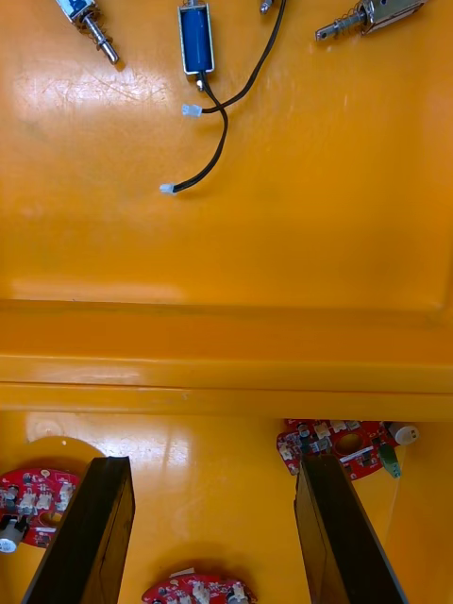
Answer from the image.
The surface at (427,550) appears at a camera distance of 23.7 centimeters.
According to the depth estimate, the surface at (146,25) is 18.9 centimeters from the camera.
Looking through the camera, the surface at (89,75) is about 19.5 centimeters away.
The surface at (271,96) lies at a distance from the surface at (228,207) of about 6.3 centimeters.
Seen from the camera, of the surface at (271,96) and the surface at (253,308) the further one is the surface at (253,308).
